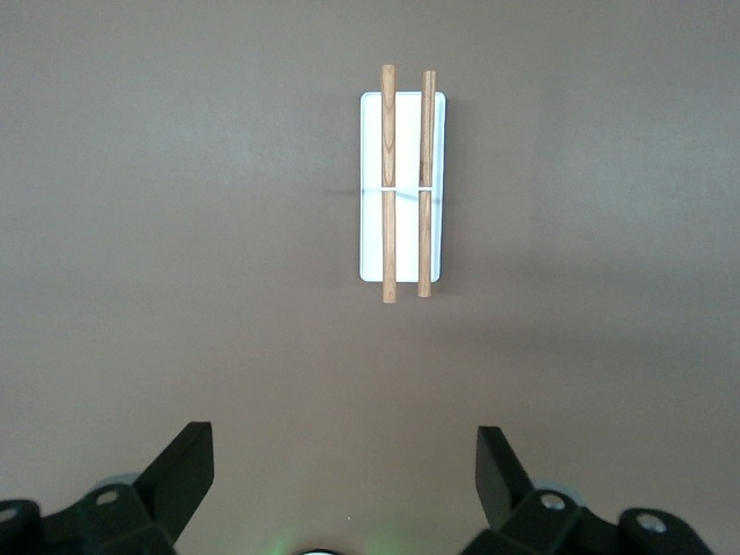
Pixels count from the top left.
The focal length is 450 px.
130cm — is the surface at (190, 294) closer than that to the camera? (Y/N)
Y
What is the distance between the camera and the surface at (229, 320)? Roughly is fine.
63cm
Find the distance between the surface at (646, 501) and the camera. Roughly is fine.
65cm
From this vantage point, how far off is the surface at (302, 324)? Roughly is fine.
63cm
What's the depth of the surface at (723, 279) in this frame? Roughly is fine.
59cm
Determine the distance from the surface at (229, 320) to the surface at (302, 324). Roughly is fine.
10cm
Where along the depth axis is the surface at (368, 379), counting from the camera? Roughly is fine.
64cm
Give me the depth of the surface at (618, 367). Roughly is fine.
62cm
